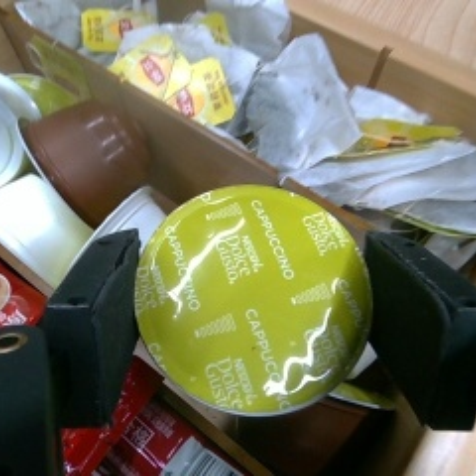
What does the lid seen at (252, 292) measure across? Answer: Something like 2 inches.
In this picture, how far from the camera is the lid seen at (252, 292)? Answer: Its depth is about 3 inches.
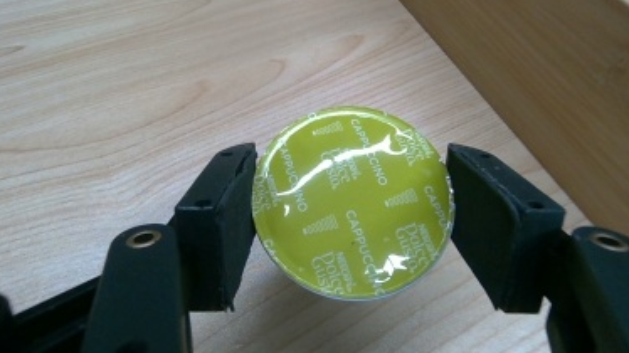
What does the green-lidded cappuccino capsule measure across? Answer: Something like 2 inches.
In this picture, how far from the camera is the green-lidded cappuccino capsule? Answer: Its depth is about 3 inches.
